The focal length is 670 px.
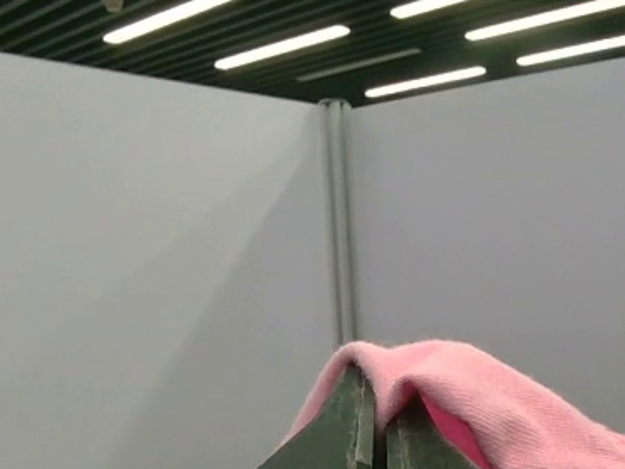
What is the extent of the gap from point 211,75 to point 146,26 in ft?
2.688

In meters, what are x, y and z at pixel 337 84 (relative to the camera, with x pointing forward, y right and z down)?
(4.933, 0.189, -1.075)

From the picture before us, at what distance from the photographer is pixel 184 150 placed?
0.792 meters

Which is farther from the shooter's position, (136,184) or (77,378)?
(136,184)

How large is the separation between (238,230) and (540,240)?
370mm

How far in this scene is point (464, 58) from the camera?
4.403 metres

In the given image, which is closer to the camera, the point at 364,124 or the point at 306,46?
the point at 364,124

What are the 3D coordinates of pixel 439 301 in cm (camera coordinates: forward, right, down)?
(86.5, 16.8, 8.9)

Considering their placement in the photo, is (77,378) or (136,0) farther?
(136,0)

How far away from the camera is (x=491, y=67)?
4.418 meters

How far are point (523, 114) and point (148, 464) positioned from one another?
588mm

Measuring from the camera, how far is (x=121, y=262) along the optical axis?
72.5 cm

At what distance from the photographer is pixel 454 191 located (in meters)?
0.848

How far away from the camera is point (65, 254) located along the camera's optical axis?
0.681 meters

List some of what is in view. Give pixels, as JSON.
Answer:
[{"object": "pink t-shirt", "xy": [544, 434]}]

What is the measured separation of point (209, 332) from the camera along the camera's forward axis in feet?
2.623

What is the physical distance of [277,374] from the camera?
0.874 m

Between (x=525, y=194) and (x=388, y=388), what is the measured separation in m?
0.713
